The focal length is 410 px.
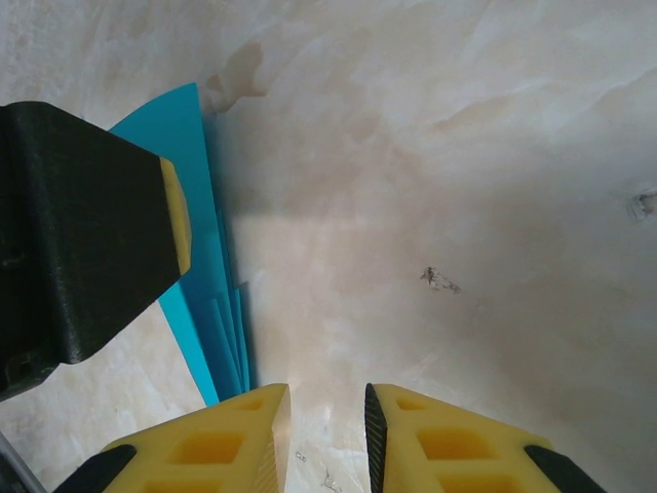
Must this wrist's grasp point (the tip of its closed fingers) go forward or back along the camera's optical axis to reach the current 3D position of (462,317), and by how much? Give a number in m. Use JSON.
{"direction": "forward", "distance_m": 0.018}

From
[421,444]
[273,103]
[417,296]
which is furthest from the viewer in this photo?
[273,103]

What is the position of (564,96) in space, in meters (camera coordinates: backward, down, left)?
(-0.097, -0.038, -0.057)

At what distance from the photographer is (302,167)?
15.3cm

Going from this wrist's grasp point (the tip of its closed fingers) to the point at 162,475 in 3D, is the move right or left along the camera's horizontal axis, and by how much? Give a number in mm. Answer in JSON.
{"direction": "left", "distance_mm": 24}

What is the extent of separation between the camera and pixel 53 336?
0.312 feet

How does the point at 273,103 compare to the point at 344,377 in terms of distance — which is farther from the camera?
the point at 273,103

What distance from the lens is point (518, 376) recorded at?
0.102 meters

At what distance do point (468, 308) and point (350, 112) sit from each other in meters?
0.076

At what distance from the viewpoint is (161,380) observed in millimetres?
213

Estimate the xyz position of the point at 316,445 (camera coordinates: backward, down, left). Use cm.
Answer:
(-14.4, 6.9, 0.4)

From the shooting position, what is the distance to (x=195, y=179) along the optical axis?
174 mm

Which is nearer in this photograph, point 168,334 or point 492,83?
point 492,83

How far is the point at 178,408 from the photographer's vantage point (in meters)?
0.202

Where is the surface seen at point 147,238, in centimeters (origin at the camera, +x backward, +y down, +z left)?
(-11.1, -0.3, 5.0)

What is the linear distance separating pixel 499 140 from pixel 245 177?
105 millimetres

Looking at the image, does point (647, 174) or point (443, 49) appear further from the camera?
point (443, 49)

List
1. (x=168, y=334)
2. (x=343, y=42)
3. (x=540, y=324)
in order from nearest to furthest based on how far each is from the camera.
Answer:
(x=540, y=324) < (x=343, y=42) < (x=168, y=334)

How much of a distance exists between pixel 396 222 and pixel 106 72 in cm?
25.4

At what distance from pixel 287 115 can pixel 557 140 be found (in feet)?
0.320

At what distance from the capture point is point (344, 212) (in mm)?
139

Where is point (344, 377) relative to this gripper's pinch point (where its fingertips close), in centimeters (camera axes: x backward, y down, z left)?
(-4.3, 0.8, -0.5)

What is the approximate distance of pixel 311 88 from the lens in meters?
0.151

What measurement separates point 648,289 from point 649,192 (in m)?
0.021

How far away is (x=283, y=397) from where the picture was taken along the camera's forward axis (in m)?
0.083

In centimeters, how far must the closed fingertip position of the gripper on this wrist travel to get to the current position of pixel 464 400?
4.1

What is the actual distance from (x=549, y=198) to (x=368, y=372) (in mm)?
74
